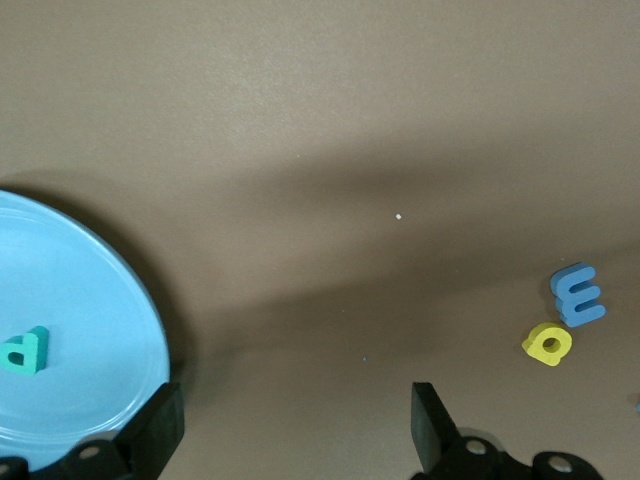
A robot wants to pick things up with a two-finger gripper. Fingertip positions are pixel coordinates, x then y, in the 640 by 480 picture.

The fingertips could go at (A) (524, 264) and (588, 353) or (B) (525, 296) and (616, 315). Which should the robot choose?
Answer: B

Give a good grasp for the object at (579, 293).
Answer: [[539, 368], [592, 252]]

